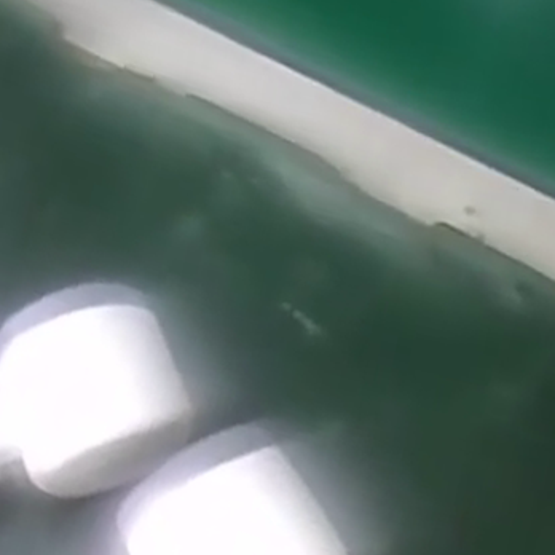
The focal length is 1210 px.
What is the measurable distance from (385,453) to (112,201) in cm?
14.5

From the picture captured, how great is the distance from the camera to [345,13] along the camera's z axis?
1514mm

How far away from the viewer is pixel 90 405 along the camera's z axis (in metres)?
0.387

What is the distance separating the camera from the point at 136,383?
394 mm

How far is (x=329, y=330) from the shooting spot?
1.473ft

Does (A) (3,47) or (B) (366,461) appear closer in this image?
(B) (366,461)

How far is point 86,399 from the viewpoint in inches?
15.25

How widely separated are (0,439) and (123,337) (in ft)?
0.168

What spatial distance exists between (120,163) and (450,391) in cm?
15.6

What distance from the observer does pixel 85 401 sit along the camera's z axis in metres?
0.387

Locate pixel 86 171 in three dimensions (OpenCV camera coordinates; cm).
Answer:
(-7.5, -4.2, 47.3)

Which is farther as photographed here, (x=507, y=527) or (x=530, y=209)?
(x=530, y=209)

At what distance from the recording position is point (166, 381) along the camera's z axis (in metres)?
0.402

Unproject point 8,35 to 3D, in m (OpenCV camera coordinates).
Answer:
(-0.108, -0.098, 0.483)

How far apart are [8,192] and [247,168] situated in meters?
0.094

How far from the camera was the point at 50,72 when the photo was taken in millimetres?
482

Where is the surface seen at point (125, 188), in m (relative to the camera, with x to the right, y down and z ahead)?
(-0.060, -0.035, 0.474)

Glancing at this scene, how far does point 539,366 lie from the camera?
0.445 meters

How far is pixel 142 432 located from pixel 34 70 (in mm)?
168

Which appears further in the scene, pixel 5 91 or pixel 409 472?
pixel 5 91

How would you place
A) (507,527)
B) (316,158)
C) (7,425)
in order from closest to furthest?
(7,425)
(507,527)
(316,158)

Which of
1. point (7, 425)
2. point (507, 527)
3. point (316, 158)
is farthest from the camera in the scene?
point (316, 158)

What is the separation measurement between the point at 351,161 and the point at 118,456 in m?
0.158
